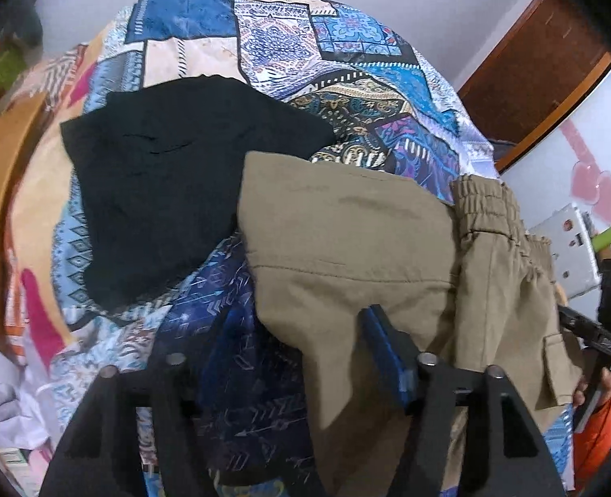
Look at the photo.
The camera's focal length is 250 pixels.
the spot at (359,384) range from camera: 10 centimetres.
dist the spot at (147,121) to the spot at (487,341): 35 centimetres.
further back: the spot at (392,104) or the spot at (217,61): The spot at (217,61).
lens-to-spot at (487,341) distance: 10 centimetres.
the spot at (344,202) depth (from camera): 15 centimetres.
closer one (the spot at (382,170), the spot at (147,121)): The spot at (382,170).
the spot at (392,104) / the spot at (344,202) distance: 16 centimetres.
